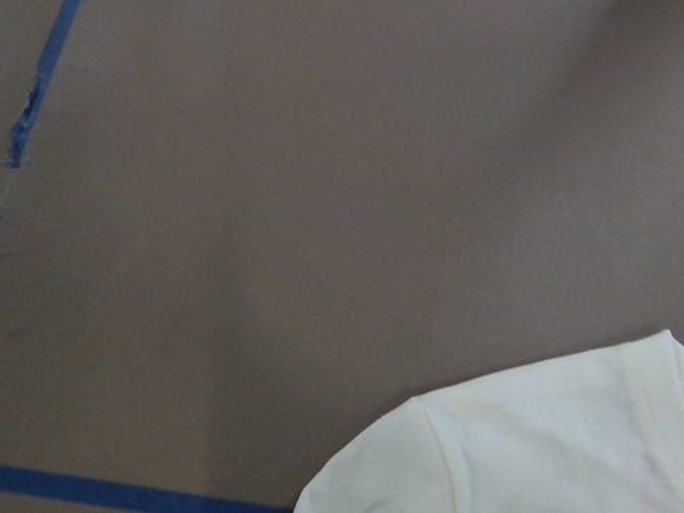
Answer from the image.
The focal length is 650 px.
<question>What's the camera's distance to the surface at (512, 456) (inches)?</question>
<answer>11.6 inches</answer>
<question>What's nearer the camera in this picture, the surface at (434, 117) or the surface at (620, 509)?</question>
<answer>the surface at (620, 509)</answer>
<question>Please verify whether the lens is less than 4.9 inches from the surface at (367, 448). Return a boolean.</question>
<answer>false</answer>
